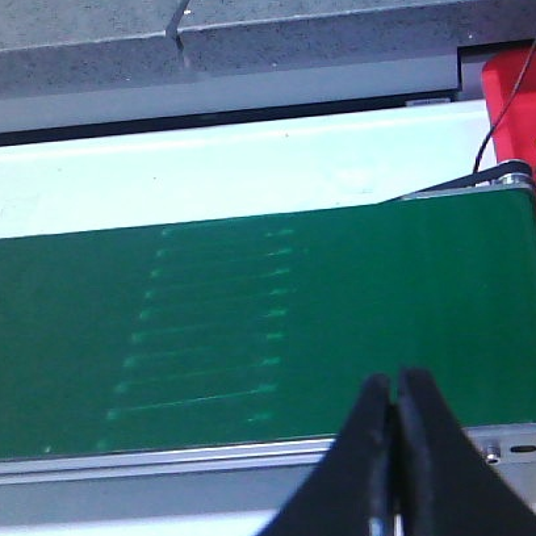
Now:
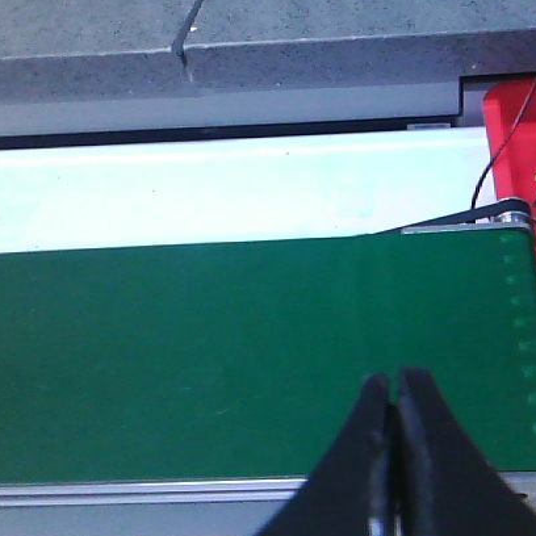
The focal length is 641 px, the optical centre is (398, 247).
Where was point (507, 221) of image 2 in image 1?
[508, 183]
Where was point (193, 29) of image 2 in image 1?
[187, 12]
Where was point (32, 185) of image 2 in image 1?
[34, 178]
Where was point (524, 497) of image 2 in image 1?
[534, 450]
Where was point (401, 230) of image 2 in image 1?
[402, 198]
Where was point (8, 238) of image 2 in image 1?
[12, 229]
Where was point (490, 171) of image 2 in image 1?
[490, 140]
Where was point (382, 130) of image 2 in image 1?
[381, 108]
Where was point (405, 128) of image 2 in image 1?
[403, 104]
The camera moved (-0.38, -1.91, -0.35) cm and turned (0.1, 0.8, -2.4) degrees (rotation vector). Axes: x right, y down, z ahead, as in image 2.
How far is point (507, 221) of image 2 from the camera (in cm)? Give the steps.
In image 1: (508, 183)
Lens distortion: small
With the camera's turn undone = (508, 183) rotated by (-0.1, -0.8, 2.4) degrees = (501, 189)
Disparity in y = 189 - 221 = -32 px
Pixels from centre = 189 - 247 = -58 px
Depth = (focal length · move down - pixels from centre · move ahead) / disparity = (641 · (-1.91) - (-58) · (-0.35)) / (-32) = (-1224.31 - 20.3) / (-32) = -1244.61 / (-32) = 38.9 cm
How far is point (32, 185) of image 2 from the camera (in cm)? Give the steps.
In image 1: (34, 178)
Lens distortion: small
With the camera's turn undone = (34, 178) rotated by (-0.1, -0.8, 2.4) degrees = (25, 163)
Disparity in y = 163 - 185 = -22 px
Pixels from centre = 163 - 247 = -84 px
Depth = (focal length · move down - pixels from centre · move ahead) / disparity = (641 · (-1.91) - (-84) · (-0.35)) / (-22) = (-1224.31 - 29.4) / (-22) = -1253.71 / (-22) = 57.0 cm
